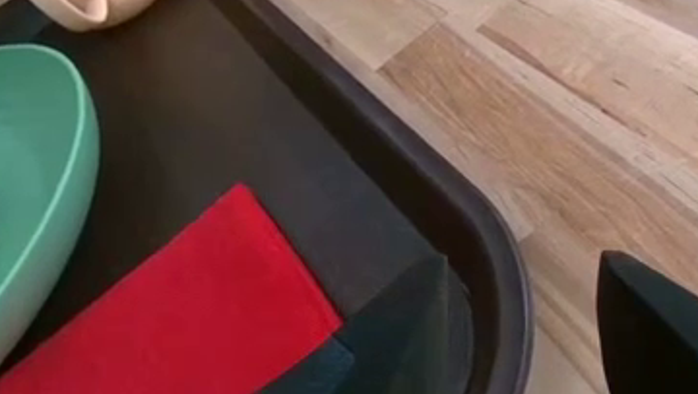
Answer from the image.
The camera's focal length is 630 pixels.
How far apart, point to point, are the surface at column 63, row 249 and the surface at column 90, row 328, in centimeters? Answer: 3.5
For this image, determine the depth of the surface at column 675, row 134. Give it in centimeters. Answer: 19.4
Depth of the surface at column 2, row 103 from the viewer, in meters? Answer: 0.378
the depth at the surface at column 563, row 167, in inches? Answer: 8.2
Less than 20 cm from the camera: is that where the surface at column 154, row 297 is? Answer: no
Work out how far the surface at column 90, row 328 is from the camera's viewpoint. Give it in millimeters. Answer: 259
